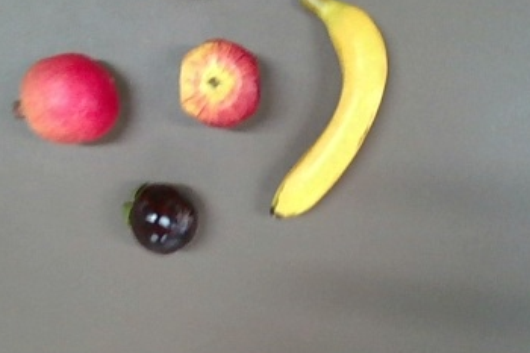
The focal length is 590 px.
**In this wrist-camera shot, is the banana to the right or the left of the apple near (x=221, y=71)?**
Right.

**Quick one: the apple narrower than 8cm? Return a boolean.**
True

